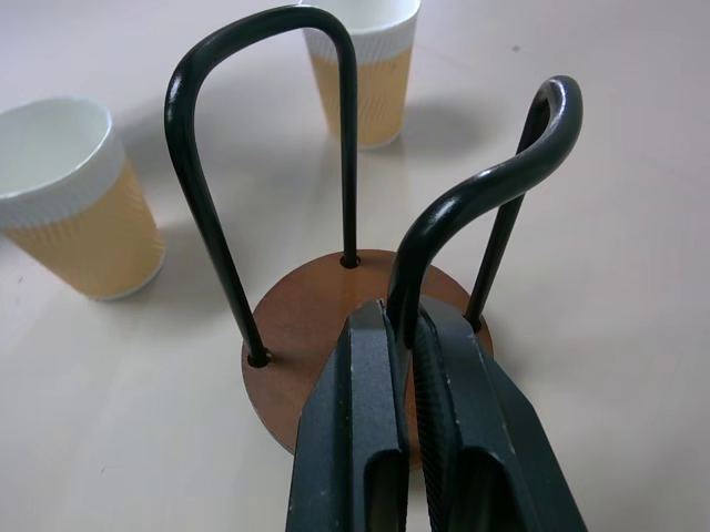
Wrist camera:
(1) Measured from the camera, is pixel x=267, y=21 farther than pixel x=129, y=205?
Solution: No
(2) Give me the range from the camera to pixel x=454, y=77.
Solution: About 359 millimetres
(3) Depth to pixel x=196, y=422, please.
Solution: About 205 millimetres
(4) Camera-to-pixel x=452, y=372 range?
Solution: About 69 millimetres
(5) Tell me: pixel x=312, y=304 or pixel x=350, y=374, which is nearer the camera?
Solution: Pixel x=350, y=374
